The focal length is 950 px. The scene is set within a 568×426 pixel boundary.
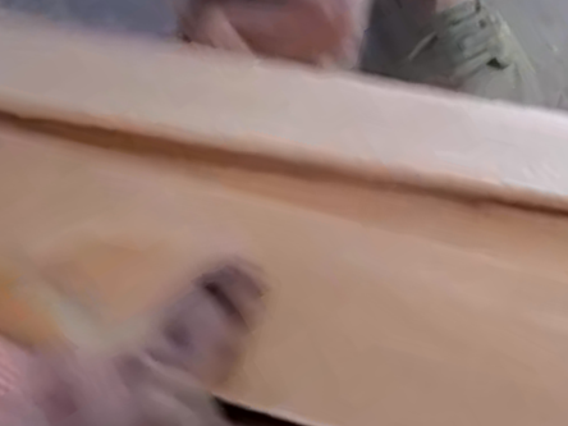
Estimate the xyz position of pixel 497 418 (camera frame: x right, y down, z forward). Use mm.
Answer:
(73, 70, 319)

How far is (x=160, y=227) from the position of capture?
0.37m

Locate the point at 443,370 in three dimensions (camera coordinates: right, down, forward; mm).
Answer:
(56, 55, 327)

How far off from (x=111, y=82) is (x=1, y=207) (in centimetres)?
6.3

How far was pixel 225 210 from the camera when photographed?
36.6 centimetres

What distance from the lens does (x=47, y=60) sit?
0.38 m

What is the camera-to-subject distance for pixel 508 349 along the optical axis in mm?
322

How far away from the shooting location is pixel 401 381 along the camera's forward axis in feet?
1.08

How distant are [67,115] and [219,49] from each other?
0.207 feet

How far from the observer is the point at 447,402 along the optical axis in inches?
12.77

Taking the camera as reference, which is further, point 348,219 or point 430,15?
point 430,15

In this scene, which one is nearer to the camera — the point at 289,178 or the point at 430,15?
the point at 289,178

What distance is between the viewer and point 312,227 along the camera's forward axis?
0.36 m

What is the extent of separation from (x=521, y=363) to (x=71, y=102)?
19.5 centimetres

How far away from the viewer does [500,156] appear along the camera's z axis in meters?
0.34

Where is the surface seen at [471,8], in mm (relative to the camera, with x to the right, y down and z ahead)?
(132, -144, 659)

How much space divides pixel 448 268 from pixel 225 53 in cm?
12.4

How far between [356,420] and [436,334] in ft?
0.13

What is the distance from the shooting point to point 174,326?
0.33 m

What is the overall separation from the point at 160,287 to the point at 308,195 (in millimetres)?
65
